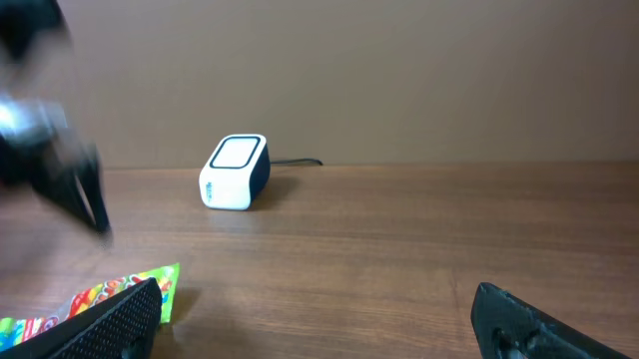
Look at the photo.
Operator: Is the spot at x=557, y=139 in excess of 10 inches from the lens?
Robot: yes
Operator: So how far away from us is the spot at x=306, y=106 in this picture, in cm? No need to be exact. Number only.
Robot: 61
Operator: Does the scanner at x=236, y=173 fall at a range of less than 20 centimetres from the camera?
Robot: no
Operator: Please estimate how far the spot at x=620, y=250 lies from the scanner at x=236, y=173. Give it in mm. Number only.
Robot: 495
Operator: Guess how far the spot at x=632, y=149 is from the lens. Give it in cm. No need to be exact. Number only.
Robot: 54
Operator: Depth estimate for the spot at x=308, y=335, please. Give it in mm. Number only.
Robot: 298
